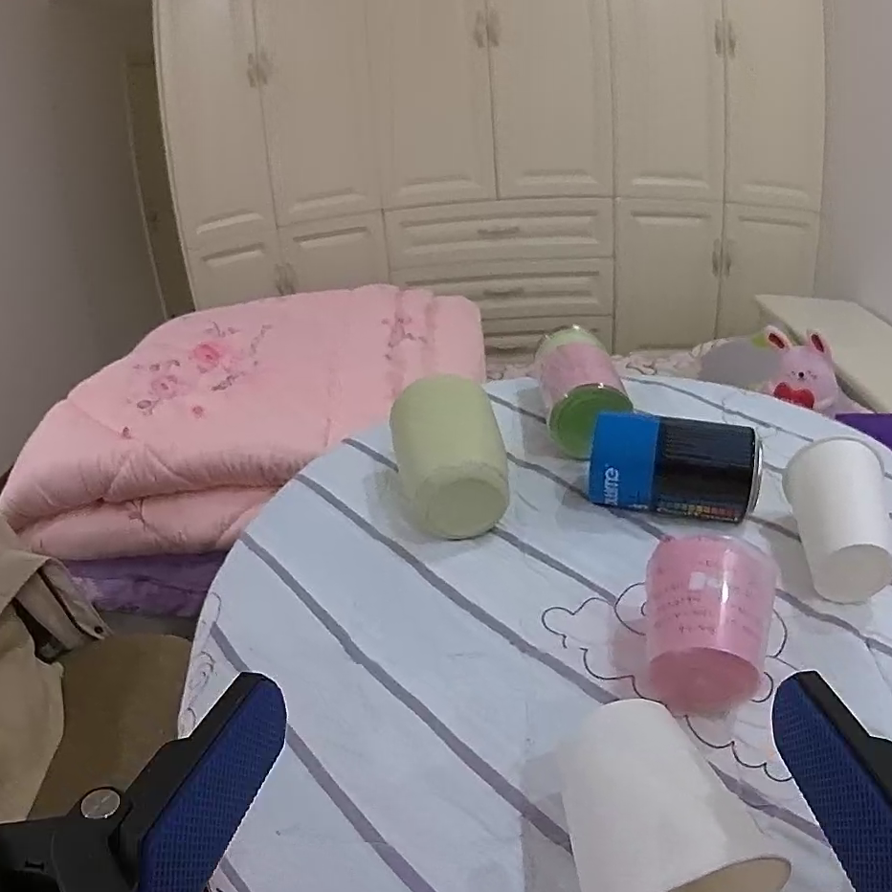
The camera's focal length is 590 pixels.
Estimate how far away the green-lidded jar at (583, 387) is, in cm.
46.0
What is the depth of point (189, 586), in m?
0.940
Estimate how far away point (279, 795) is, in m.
0.229
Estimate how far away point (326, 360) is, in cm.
112.2
